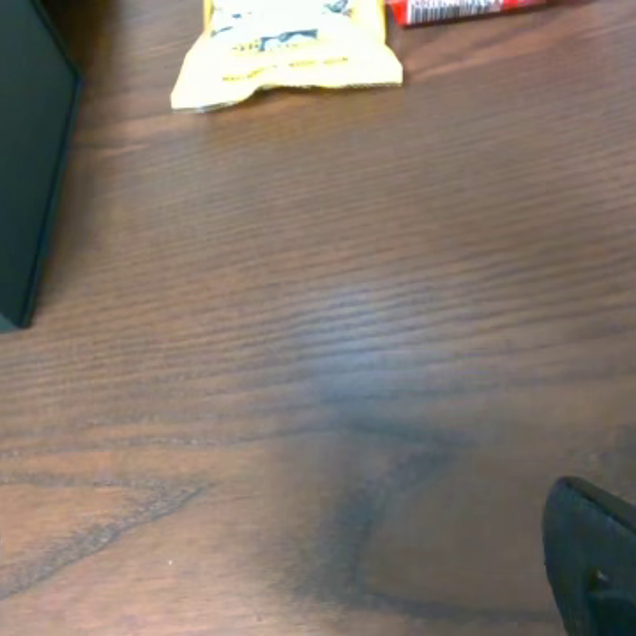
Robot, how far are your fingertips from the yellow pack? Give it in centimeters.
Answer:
24.6 cm
